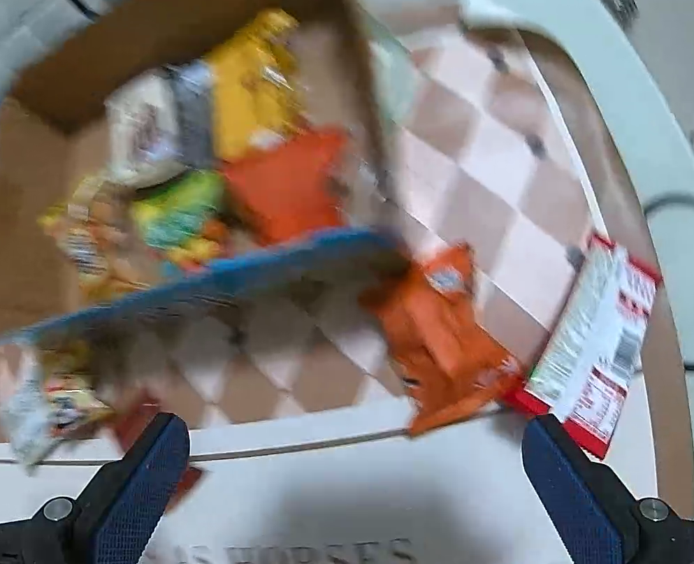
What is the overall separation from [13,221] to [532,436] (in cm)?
41.2

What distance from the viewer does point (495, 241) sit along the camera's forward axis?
26.9cm

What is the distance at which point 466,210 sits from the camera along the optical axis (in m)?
0.28

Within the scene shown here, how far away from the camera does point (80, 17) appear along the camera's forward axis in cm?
69.8

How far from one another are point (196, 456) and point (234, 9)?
358mm

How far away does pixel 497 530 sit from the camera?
23.2cm

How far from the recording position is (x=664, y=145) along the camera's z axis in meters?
0.25

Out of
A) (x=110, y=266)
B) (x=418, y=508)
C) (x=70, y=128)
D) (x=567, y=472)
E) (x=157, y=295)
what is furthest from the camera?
(x=70, y=128)

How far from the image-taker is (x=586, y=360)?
202 mm

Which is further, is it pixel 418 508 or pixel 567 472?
pixel 418 508

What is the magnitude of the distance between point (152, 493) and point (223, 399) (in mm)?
219

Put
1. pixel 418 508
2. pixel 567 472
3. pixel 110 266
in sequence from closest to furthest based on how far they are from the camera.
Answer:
pixel 567 472 < pixel 418 508 < pixel 110 266

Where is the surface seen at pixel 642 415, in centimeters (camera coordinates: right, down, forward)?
(19.1, 8.5, 22.3)

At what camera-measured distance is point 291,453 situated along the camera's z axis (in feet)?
0.90

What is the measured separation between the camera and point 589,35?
27.8cm

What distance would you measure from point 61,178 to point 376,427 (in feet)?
1.25

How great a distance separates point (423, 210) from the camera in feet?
0.94

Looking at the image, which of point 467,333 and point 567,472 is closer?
point 567,472

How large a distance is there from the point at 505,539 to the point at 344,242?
0.21 meters

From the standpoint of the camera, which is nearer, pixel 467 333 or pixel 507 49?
pixel 467 333

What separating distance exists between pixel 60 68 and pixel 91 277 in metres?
0.21

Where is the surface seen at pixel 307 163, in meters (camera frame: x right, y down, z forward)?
(-0.023, -0.069, 0.246)

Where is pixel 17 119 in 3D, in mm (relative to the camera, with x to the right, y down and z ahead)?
(-321, -161, 309)
